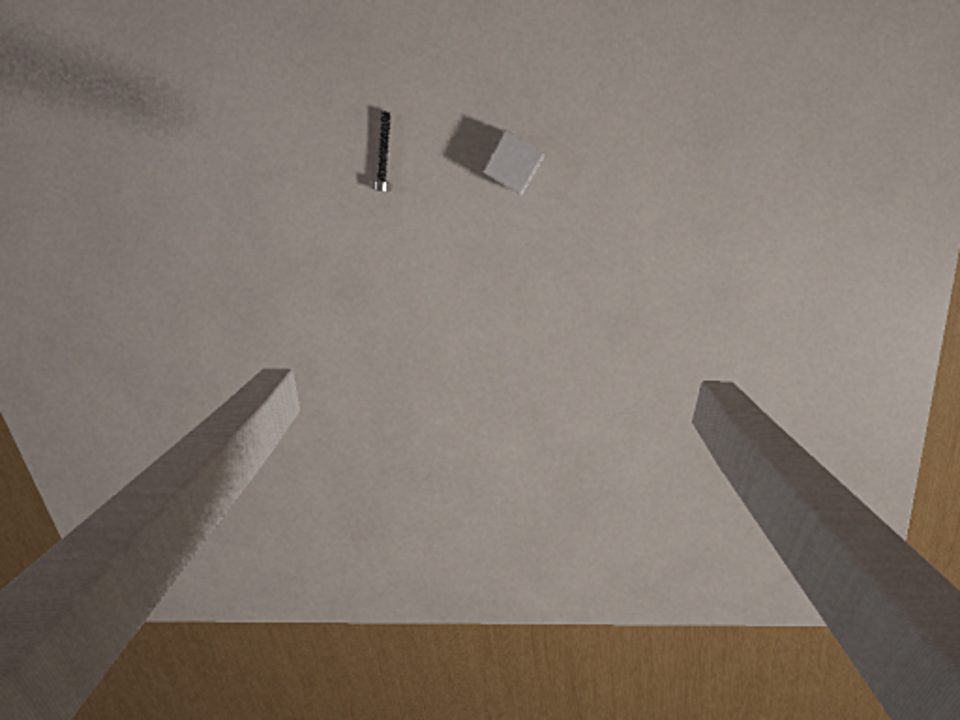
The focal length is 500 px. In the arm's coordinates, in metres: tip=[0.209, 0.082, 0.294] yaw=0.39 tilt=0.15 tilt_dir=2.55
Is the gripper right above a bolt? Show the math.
Bolt: pixel (383, 154)
Spot straight below the gripper: (527, 258)
Error right in the picture: about -0.101 m
Error up in the picture: about 0.068 m
Picture right, in the arm's axes = (cos(yaw), sin(yaw)) = (cos(0.39), sin(0.39)) = (0.925, 0.380)
Picture up, in the arm's axes = (-sin(yaw), cos(yaw)) = (-0.380, 0.925)
Move = error right * picture right + error up * picture up = -0.101 * (0.925, 0.380) + 0.068 * (-0.380, 0.925) = (-0.119, 0.025) m
New position = tip + move = (0.209, 0.082) + (-0.119, 0.025) = (0.090, 0.107) m
Length of the move = sqrt((-0.119)^2 + 0.025^2) = 0.122 m
Lined up (within 0.02 m)? 0.122 >= 0.02, so no
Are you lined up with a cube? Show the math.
Cube: pixel (512, 162)
Spot straight below the gripper: (527, 258)
Error right in the picture: about -0.011 m
Error up in the picture: about 0.064 m
Picture right, in the arm's axes = (cos(yaw), sin(yaw)) = (cos(0.39), sin(0.39)) = (0.925, 0.380)
Picture up, in the arm's axes = (-sin(yaw), cos(yaw)) = (-0.380, 0.925)
Move = error right * picture right + error up * picture up = -0.011 * (0.925, 0.380) + 0.064 * (-0.380, 0.925) = (-0.034, 0.055) m
New position = tip + move = (0.209, 0.082) + (-0.034, 0.055) = (0.175, 0.137) m
Length of the move = sqrt((-0.034)^2 + 0.055^2) = 0.065 m
Lined up (within 0.02 m)? 0.065 >= 0.02, so no
